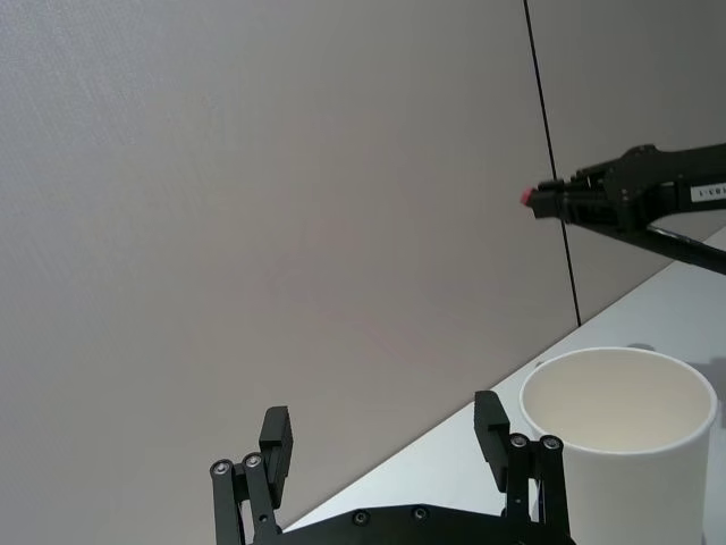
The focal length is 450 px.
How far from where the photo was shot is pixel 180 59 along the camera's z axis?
0.282 meters

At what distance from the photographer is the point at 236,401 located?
0.329 meters

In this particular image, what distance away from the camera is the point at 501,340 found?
0.454 meters

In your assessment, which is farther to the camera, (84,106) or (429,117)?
(429,117)

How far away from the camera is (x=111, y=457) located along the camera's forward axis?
29.3 cm

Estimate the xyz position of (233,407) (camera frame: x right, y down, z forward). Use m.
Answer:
(-0.097, 0.104, 0.328)

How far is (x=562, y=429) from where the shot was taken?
0.264 m

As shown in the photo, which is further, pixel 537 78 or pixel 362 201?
pixel 537 78

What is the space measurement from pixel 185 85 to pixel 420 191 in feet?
0.645

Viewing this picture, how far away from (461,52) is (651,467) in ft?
1.100

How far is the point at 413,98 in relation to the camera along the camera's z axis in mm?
368

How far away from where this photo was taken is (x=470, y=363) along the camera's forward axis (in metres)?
0.437

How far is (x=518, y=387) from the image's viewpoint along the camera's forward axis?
44.0 cm

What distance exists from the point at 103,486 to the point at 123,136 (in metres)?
0.227

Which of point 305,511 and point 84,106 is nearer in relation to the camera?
point 84,106

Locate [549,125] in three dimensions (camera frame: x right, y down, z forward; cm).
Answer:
(18.6, -14.2, 44.8)

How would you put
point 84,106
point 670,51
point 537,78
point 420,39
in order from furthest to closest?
point 670,51 > point 537,78 > point 420,39 > point 84,106

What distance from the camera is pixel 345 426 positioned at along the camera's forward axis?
1.236ft

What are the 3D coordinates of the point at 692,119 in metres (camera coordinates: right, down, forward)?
(0.421, -0.188, 0.569)

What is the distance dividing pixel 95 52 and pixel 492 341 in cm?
39.7

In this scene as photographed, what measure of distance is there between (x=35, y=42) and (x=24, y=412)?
21.5cm

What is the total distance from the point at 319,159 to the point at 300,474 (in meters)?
0.250

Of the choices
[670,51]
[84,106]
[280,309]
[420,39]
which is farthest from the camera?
[670,51]
